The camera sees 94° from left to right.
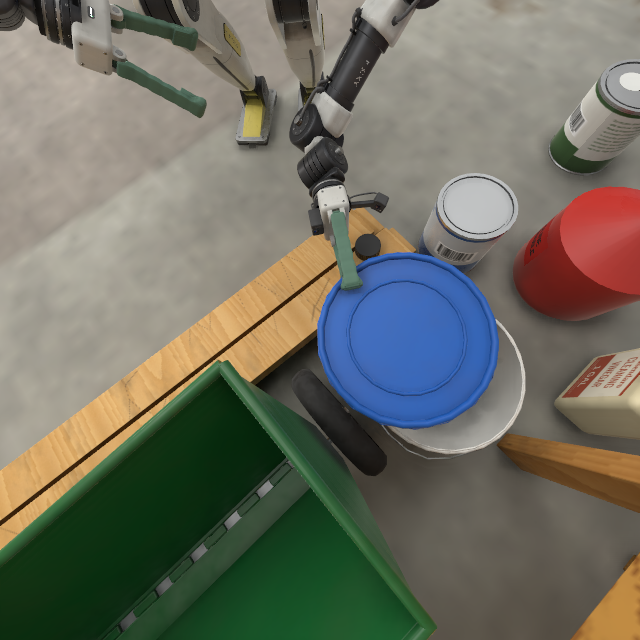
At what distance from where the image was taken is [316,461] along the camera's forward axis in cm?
35.6

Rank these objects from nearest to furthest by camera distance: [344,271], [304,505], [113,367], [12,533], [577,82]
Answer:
[344,271], [304,505], [12,533], [113,367], [577,82]

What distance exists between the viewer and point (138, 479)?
1.135ft

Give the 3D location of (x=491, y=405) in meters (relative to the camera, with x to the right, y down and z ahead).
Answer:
(0.330, 0.164, 0.570)

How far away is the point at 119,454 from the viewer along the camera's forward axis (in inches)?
12.09

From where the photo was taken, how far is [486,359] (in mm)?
446

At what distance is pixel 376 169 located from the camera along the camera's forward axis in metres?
0.91

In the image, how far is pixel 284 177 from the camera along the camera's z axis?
93.5cm

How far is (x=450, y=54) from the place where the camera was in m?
1.02

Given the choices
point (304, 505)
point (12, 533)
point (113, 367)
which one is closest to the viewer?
point (304, 505)

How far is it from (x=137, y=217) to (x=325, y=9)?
1.07 m

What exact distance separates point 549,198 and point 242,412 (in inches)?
38.81

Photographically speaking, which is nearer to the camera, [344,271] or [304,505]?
[344,271]

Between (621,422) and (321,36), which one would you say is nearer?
(621,422)

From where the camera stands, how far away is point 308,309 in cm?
64.6

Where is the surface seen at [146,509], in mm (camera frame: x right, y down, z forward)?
(-227, 248, 389)

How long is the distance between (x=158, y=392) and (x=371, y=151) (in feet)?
2.96

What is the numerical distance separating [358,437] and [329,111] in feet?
1.88

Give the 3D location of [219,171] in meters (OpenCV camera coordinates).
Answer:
(-0.327, -0.483, 0.965)

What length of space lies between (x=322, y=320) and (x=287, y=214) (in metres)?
0.54

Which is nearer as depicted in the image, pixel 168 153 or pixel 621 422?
pixel 621 422

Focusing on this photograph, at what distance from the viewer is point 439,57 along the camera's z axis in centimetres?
101.8

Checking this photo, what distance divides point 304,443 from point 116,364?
2.272ft
